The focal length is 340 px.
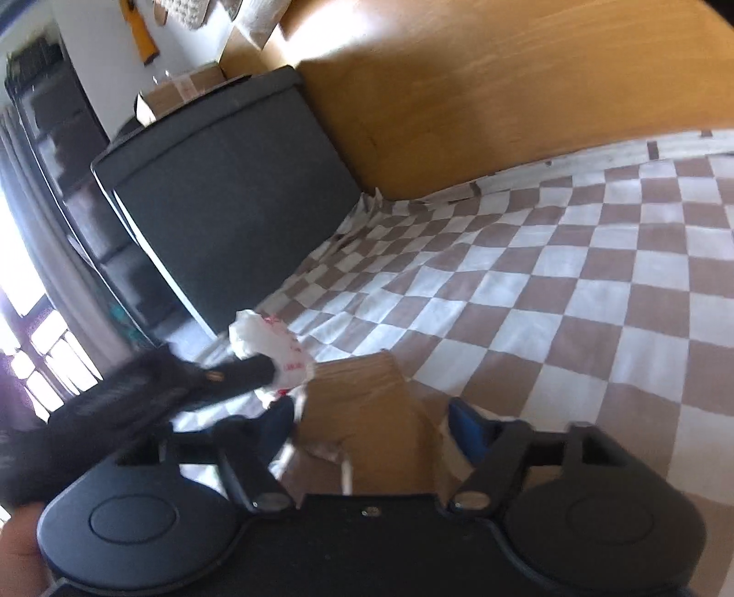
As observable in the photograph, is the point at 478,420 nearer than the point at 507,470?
No

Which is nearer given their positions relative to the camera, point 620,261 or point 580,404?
point 580,404

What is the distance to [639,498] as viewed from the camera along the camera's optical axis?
4.5cm

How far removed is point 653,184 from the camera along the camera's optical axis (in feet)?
0.693

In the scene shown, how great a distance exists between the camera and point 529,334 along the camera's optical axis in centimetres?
18.8

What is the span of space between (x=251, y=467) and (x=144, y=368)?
0.068m

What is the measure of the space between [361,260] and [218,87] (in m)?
0.362

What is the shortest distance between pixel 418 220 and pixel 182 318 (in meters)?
0.979

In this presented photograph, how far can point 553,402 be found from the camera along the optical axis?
14.3cm

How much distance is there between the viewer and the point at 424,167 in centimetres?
47.4

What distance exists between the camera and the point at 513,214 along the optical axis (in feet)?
1.077

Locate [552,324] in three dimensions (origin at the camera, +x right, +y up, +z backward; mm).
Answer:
(105, -3, -183)

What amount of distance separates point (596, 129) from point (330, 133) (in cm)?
44.5

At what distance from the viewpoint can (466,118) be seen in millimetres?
367

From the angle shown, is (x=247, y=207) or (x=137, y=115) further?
(x=137, y=115)

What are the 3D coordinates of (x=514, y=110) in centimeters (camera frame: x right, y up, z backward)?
(16.1, 24.1, -31.8)

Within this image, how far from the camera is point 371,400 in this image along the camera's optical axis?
0.127m

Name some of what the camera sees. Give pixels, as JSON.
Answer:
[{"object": "crumpled brown paper bag", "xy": [362, 413]}]
